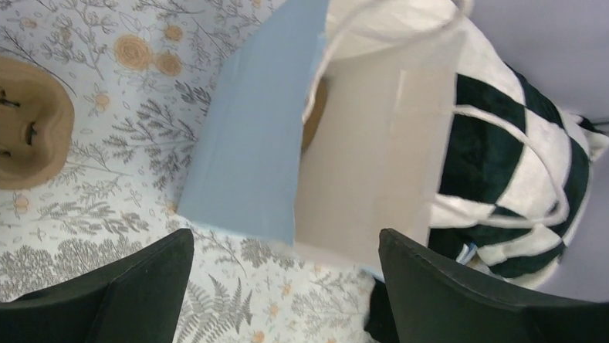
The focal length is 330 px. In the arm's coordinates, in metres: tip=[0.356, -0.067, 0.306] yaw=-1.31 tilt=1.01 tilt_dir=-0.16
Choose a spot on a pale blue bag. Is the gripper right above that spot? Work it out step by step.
Pale blue bag: pixel (237, 198)
Going straight down, the gripper lands at: (154, 206)
Gap right in the picture ≈ 0.027 m
Gap up in the picture ≈ 0.012 m
Picture right, in the arm's axes = (cos(yaw), sin(yaw)) = (cos(-1.31), sin(-1.31)) = (0.258, -0.966)
Picture up, in the arm's axes = (-sin(yaw), cos(yaw)) = (0.966, 0.258)
Move = gap right × picture right + gap up × picture up = 0.027 × (0.258, -0.966) + 0.012 × (0.966, 0.258) = (0.019, -0.023) m
Target = tip + move = (0.356, -0.067) + (0.019, -0.023) = (0.375, -0.090) m
Distance to move = √(0.019² + (-0.023)²) = 0.030 m
Lined up (within 0.02 m)? 0.030 ≥ 0.02, so no
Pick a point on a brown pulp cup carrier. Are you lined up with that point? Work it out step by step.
Brown pulp cup carrier: pixel (19, 116)
Going straight down, the gripper lands at: (154, 206)
Gap right in the picture ≈ -0.124 m
Gap up in the picture ≈ 0.086 m
Picture right, in the arm's axes = (cos(yaw), sin(yaw)) = (cos(-1.31), sin(-1.31)) = (0.258, -0.966)
Picture up, in the arm's axes = (-sin(yaw), cos(yaw)) = (0.966, 0.258)
Move = gap right × picture right + gap up × picture up = -0.124 × (0.258, -0.966) + 0.086 × (0.966, 0.258) = (0.051, 0.142) m
Target = tip + move = (0.356, -0.067) + (0.051, 0.142) = (0.407, 0.075) m
Distance to move = √(0.051² + 0.142²) = 0.151 m
Lined up (within 0.02 m)? 0.151 ≥ 0.02, so no
